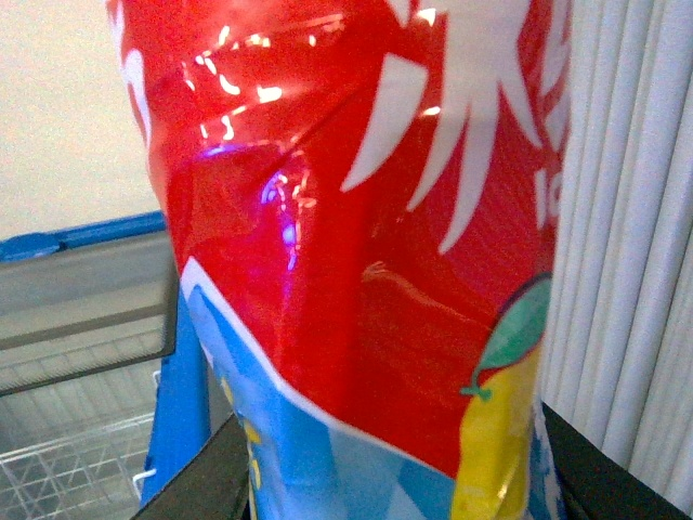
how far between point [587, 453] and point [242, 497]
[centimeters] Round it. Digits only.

6

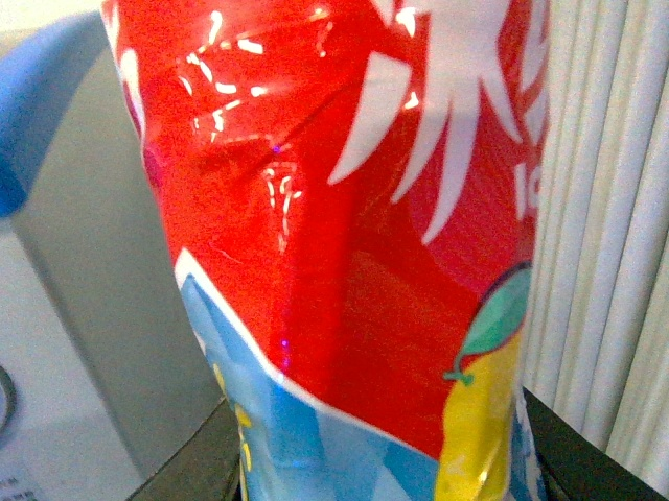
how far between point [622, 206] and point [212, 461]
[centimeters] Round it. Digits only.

45

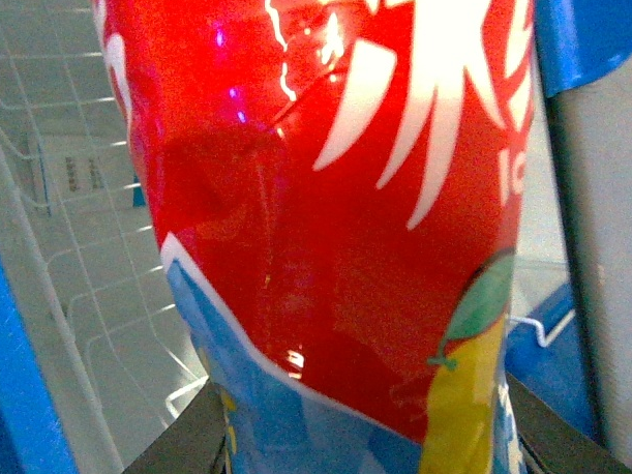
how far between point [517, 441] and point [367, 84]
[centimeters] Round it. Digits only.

6

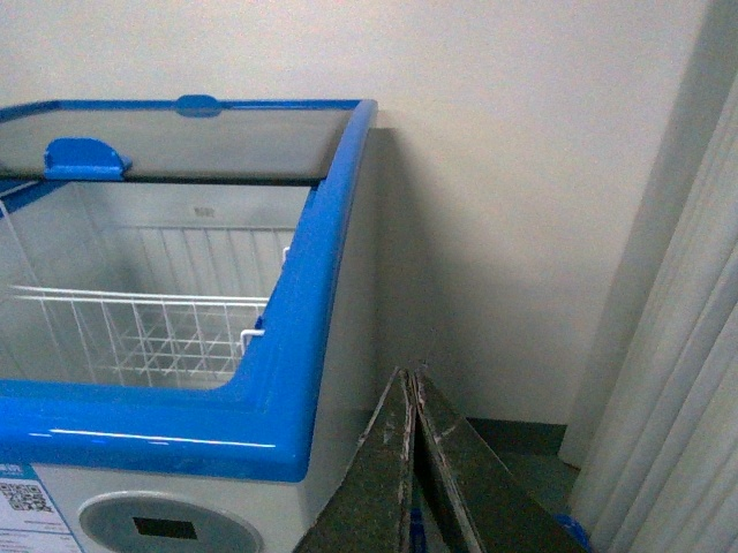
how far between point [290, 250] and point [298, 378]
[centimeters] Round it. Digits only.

13

